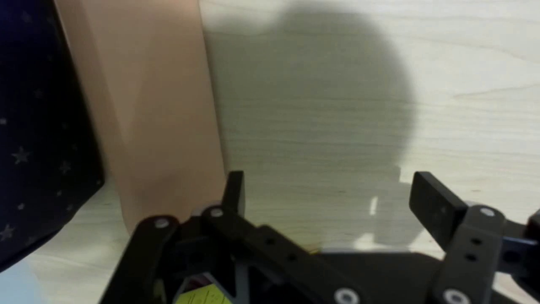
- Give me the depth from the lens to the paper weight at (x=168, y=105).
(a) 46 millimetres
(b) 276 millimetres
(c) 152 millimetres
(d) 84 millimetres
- c
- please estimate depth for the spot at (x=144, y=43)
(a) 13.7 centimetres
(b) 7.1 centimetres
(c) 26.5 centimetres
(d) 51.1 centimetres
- a
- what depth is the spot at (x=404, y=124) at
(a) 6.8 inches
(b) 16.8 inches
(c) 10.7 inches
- a
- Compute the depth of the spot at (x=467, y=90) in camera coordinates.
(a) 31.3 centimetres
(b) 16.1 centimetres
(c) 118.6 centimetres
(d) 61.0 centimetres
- b
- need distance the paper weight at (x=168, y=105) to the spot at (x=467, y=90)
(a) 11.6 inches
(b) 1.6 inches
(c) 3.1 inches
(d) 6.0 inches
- d
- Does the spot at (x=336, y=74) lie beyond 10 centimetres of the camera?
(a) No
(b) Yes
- b
